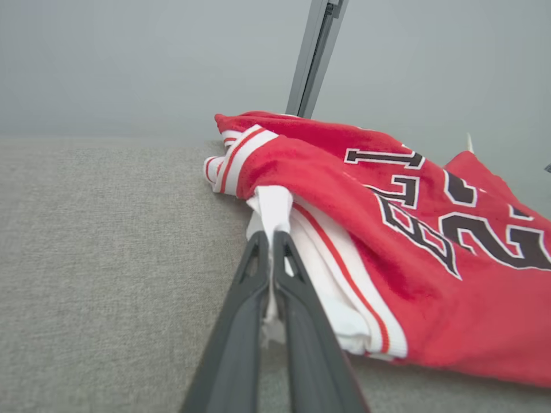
Tell me the distance from the viewpoint to the surface at (437,373).

145 millimeters

Between the surface at (137,306) and the surface at (103,232), which is nearer the lens?

the surface at (137,306)

From where this photo was taken, how far away is the surface at (481,350)?

128 millimeters

What's the z-distance of the surface at (308,113) from the camera?

620 millimeters

